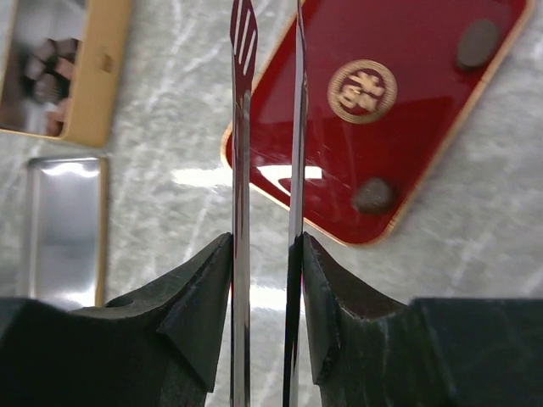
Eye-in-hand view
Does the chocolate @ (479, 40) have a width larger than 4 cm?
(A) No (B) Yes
(A)

